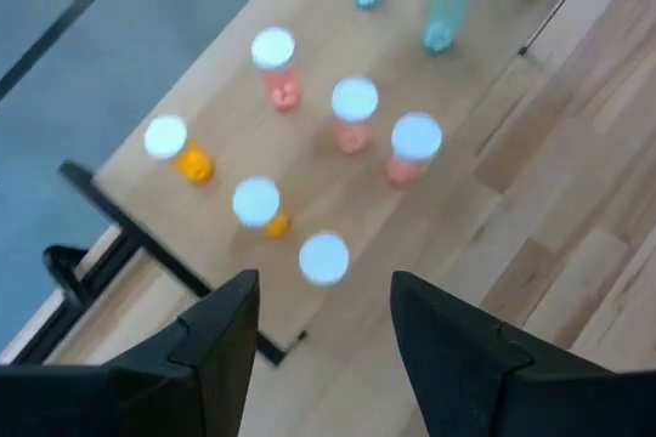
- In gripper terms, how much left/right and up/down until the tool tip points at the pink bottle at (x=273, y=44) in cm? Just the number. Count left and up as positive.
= [+2.5, +7.6]
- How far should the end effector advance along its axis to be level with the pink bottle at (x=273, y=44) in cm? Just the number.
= 16.8
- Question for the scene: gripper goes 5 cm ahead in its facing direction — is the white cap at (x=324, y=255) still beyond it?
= yes
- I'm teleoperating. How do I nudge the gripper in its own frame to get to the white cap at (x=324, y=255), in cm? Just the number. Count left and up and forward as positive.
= [-0.5, -3.3, +9.5]
